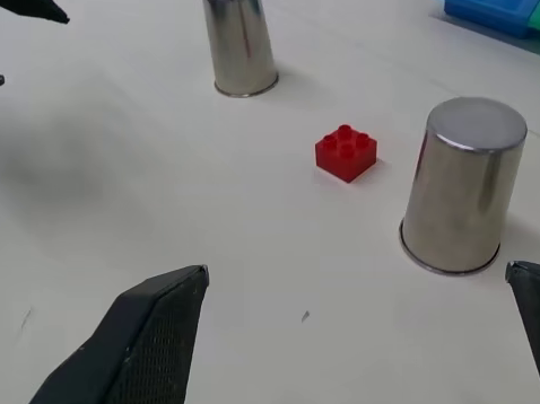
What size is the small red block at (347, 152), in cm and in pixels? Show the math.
True size ≈ 4.0 cm
Endpoints: (322, 139), (371, 166)
Apparent size = √((371 − 322)² + (166 − 139)²) = 56 px
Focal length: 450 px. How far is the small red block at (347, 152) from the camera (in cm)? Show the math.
Distance = focal length × true size / apparent size = 450 × 4.0 / 56 = 32.1 cm
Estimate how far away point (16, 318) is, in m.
0.257
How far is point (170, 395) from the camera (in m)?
0.077
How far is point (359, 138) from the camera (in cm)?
31.7
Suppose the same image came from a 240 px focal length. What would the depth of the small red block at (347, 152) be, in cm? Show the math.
Distance = focal length × true size / apparent size = 240 × 4.0 / 56 = 17.1 cm
